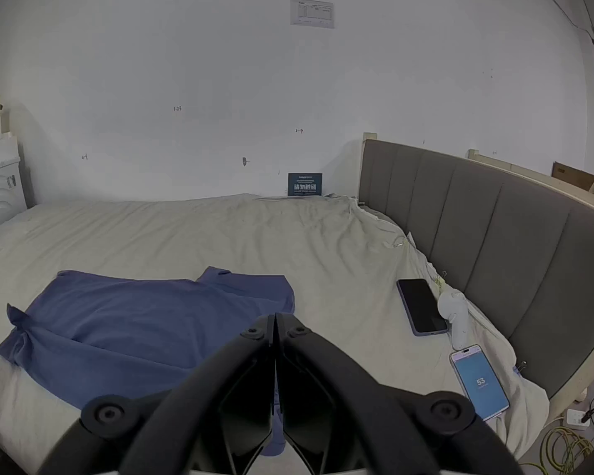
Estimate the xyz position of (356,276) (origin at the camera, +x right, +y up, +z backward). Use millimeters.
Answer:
(147, -97, -572)

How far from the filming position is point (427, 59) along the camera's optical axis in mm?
972

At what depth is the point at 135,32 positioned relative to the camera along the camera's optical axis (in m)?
0.70

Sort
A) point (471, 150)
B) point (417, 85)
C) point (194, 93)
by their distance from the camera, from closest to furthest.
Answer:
point (194, 93)
point (417, 85)
point (471, 150)

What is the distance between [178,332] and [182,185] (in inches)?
37.35

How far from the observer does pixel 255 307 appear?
0.46 meters

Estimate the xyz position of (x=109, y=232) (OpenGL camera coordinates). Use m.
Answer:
(-0.693, 0.003, -0.699)

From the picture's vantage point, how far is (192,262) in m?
0.60

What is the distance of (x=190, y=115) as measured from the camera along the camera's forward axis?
97.9cm

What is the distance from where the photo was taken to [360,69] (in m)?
0.98

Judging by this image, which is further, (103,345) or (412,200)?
(412,200)

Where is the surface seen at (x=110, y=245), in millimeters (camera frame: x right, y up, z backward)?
(-608, -42, -616)

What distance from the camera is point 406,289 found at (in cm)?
51.4

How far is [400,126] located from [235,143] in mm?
902

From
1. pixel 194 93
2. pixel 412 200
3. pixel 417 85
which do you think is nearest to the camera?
pixel 412 200

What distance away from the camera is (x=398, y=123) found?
1134 millimetres

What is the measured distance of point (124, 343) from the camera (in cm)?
33.5

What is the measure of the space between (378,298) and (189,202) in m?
0.94

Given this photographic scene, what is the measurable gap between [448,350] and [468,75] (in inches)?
63.93

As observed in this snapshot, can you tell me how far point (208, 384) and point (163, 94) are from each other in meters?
1.30

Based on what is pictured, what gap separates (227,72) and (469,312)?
1.28 m

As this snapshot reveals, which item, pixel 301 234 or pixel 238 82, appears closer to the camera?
pixel 301 234

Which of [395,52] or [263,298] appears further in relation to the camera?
[395,52]
